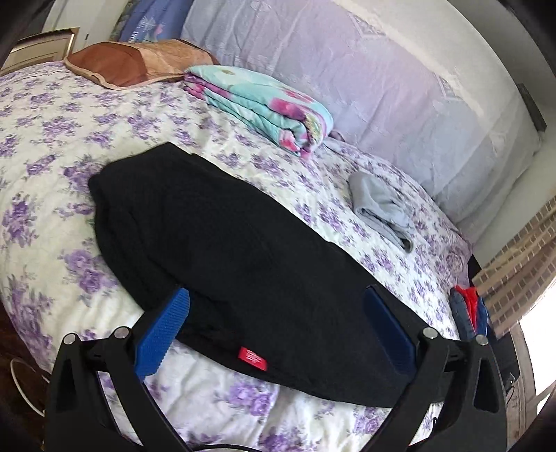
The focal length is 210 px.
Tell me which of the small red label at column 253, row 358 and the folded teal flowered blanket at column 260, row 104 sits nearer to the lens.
The small red label, it seems.
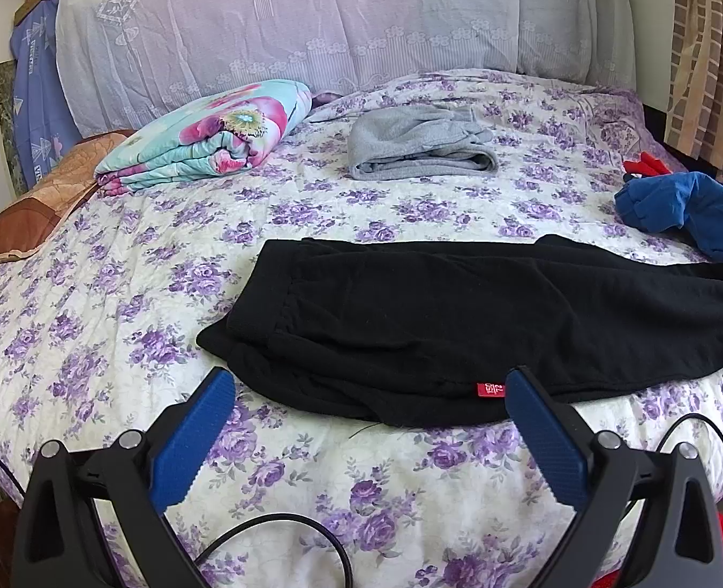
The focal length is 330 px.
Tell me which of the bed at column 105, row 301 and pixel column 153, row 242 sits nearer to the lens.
The bed at column 105, row 301, it seems.
